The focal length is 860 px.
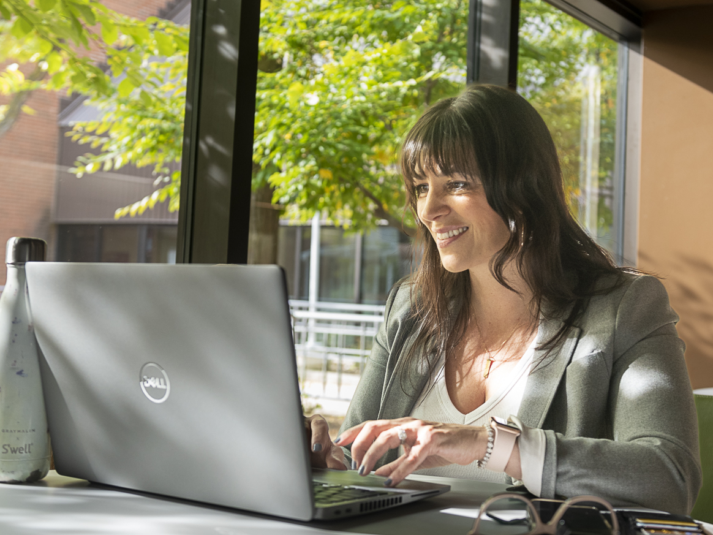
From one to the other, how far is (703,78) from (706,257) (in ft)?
2.89

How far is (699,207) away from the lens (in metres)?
4.11

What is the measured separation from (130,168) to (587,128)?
2669mm

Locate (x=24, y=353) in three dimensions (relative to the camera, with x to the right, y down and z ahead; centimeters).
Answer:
(-44, 11, 117)

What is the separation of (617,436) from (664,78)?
11.2 feet

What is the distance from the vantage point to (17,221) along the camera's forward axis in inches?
70.5

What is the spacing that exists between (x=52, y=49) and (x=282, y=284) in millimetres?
1241

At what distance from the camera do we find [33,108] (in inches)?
72.2

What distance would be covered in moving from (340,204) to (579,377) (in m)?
1.52

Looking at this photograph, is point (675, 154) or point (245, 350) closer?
point (245, 350)

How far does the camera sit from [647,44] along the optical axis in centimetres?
427

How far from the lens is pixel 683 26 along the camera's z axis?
13.6 ft

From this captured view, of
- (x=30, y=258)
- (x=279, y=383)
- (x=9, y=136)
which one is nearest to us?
(x=279, y=383)

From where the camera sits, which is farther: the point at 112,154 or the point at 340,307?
the point at 340,307

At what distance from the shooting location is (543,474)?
1.09 metres

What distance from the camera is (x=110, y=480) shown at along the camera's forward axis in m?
1.14

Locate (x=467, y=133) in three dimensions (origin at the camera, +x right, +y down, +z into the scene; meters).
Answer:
(0.20, -0.25, 1.58)

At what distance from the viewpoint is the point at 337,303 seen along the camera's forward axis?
2785 mm

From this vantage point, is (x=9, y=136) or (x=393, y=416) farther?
(x=9, y=136)

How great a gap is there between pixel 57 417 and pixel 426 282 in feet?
2.55

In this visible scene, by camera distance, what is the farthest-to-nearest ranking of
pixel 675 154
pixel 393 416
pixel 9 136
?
pixel 675 154 → pixel 9 136 → pixel 393 416

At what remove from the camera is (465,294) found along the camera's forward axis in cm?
167

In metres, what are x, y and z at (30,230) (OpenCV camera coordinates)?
(-0.67, -0.08, 1.83)
